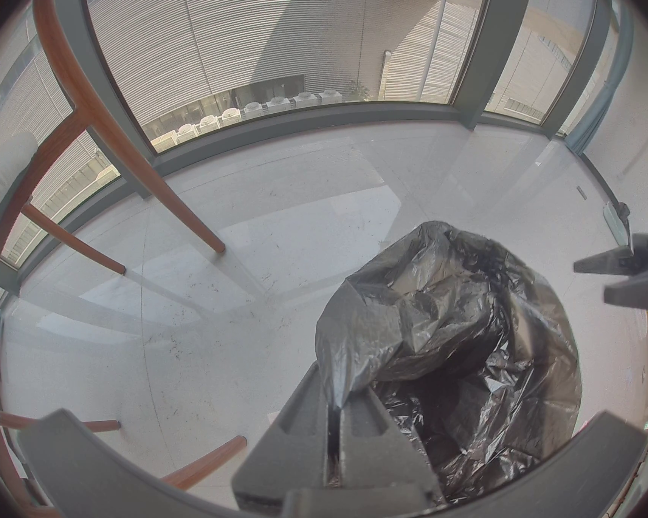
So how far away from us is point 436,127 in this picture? Approx. 71.7cm
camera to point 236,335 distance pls Approx. 36.4cm
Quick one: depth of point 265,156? Approx. 59.5cm
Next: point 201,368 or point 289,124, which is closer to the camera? Point 201,368
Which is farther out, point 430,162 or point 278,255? Point 430,162
